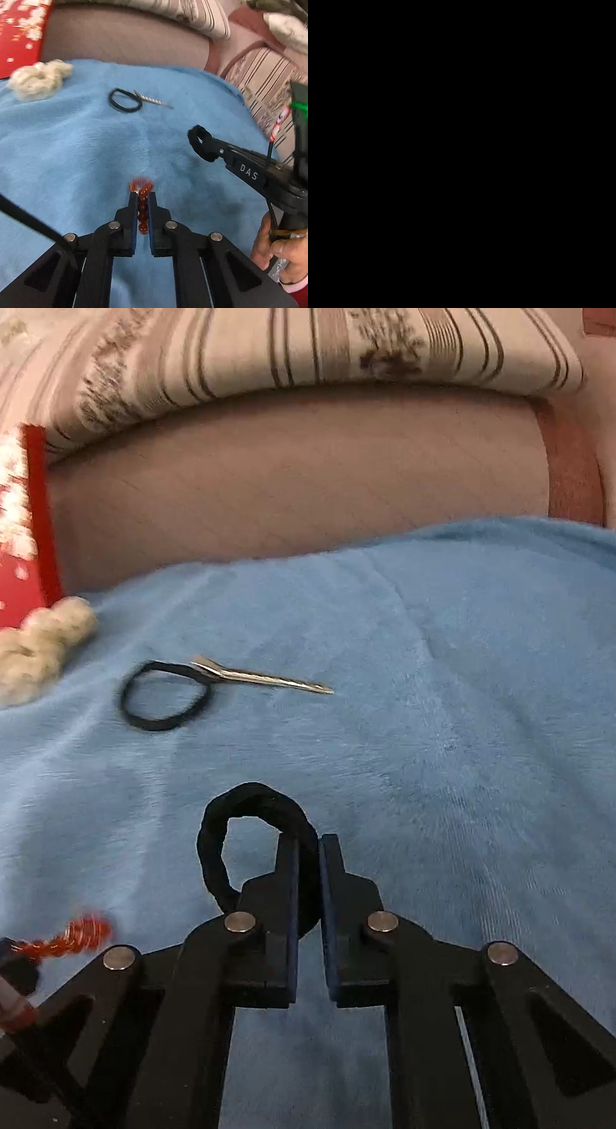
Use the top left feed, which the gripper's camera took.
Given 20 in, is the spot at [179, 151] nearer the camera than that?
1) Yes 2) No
1
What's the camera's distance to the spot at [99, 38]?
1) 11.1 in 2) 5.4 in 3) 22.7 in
1
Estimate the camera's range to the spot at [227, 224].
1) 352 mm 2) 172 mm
2
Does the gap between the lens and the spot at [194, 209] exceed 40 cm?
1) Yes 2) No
2
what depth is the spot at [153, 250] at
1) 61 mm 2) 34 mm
1
